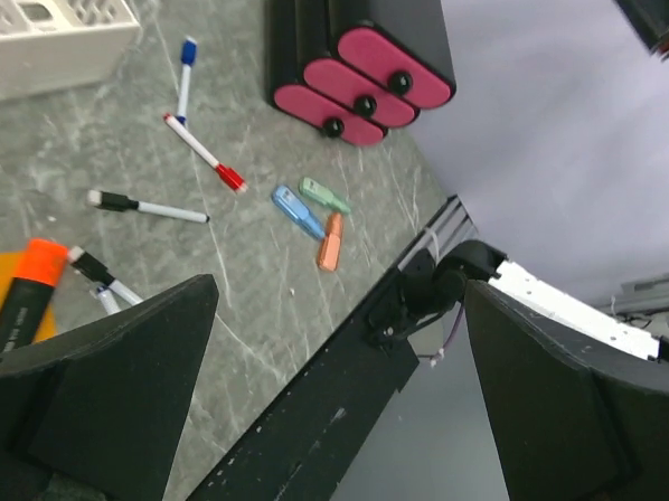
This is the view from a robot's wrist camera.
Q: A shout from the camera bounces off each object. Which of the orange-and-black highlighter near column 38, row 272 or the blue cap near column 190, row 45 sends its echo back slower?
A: the blue cap
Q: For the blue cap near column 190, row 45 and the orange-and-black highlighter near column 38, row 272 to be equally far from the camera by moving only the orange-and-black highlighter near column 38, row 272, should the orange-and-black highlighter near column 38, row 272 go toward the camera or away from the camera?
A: away from the camera
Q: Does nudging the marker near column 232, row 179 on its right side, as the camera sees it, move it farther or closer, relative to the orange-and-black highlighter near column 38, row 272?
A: closer
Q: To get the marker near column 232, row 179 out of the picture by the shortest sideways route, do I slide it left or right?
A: left
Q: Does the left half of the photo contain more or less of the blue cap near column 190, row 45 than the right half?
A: more
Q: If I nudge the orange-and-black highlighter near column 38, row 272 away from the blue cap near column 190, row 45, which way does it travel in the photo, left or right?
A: left
